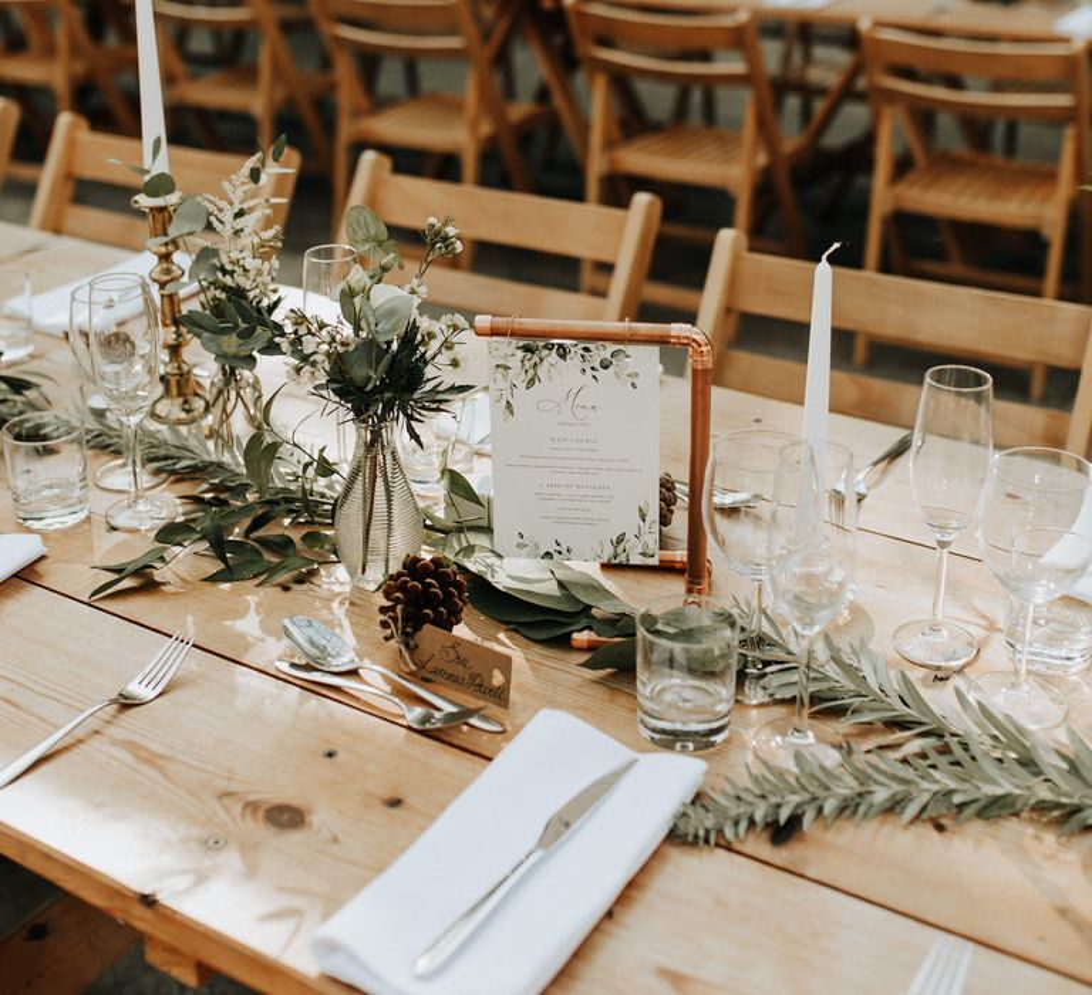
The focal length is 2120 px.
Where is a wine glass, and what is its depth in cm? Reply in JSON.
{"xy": [808, 582], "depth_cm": 133.5}
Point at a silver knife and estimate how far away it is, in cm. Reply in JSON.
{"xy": [519, 870], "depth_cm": 125.7}
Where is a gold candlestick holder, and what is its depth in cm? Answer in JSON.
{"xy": [169, 309], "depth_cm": 177.5}
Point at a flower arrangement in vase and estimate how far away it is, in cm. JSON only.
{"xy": [380, 388], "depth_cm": 147.3}
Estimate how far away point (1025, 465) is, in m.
1.501
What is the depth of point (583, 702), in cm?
143.0
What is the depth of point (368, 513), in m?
1.524
